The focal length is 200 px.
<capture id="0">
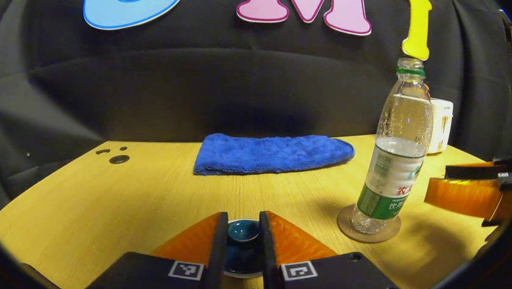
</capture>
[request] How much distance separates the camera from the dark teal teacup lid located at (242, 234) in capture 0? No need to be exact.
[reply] 126 mm.
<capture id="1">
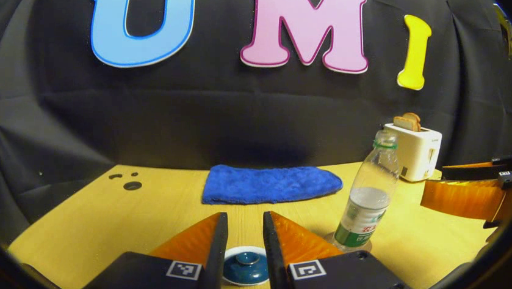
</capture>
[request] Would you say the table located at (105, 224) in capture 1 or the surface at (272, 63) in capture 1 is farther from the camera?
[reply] The surface at (272, 63) in capture 1.
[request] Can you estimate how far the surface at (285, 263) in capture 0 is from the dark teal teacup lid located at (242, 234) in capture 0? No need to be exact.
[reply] 53 mm.
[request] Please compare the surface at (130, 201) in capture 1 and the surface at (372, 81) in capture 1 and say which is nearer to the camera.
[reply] The surface at (130, 201) in capture 1.
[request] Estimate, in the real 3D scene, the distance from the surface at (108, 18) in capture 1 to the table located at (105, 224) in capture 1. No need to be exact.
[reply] 536 mm.
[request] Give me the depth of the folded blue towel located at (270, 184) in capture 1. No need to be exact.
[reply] 490 mm.
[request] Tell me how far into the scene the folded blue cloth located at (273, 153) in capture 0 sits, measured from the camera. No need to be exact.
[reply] 437 mm.
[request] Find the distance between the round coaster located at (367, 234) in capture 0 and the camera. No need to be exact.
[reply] 187 mm.
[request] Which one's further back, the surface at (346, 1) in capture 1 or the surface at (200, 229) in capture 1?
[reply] The surface at (346, 1) in capture 1.
